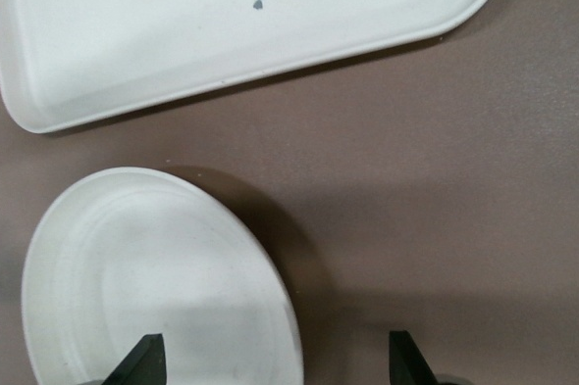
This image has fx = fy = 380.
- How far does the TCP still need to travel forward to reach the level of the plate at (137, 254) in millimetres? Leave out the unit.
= 77
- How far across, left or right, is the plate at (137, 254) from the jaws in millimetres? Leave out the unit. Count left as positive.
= 92
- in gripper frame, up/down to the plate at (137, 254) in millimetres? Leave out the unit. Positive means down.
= -18
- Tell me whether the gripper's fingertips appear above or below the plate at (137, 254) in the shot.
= below
